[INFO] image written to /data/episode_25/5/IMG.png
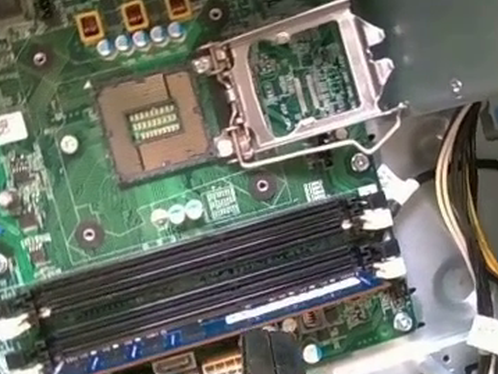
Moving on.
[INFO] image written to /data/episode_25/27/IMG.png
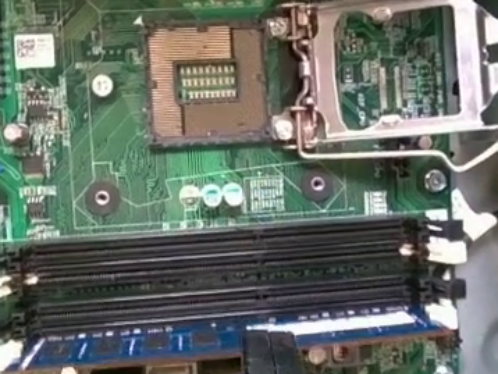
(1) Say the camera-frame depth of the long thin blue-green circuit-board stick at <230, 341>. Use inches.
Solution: ~6.9 inches.
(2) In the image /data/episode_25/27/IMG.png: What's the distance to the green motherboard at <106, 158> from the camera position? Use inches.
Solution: ~7.4 inches.
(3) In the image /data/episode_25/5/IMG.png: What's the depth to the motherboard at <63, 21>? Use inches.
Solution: ~8.8 inches.
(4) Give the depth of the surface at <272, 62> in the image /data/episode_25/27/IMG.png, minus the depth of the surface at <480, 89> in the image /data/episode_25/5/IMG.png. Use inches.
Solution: 1.2 inches.
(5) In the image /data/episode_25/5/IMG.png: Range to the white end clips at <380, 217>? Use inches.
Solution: ~8.8 inches.
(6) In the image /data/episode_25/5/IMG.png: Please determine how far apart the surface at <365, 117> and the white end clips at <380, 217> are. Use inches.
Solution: ~1.6 inches.
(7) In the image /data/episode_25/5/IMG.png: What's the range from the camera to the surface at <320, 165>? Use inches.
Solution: ~9.4 inches.
